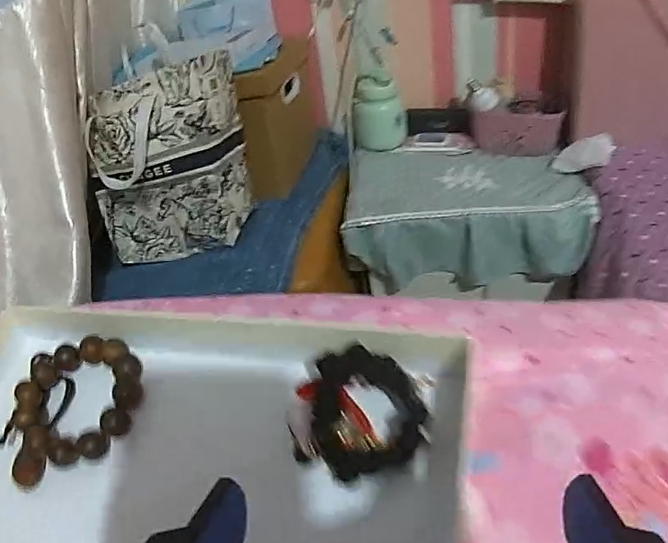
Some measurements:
Question: Which one is closer up, the white shallow box near <15, 536> or the patterned tote bag near <171, 166>?
A) the patterned tote bag
B) the white shallow box
Answer: B

Question: In this picture, how far from the camera is the spot at pixel <253, 325>?
A) 16 centimeters
B) 27 centimeters
Answer: B

Question: Could you figure out which of the spot at pixel <340, 125> and the spot at pixel <431, 467> is farther away?
A) the spot at pixel <431, 467>
B) the spot at pixel <340, 125>
Answer: B

Question: distance camera the spot at pixel <335, 171>
A) 107 centimeters
B) 23 centimeters
C) 39 centimeters
D) 64 centimeters
Answer: A

Question: How far off is the spot at pixel <401, 372> from whoever took this picture?
A) 24 centimeters
B) 15 centimeters
C) 6 centimeters
D) 9 centimeters
Answer: A

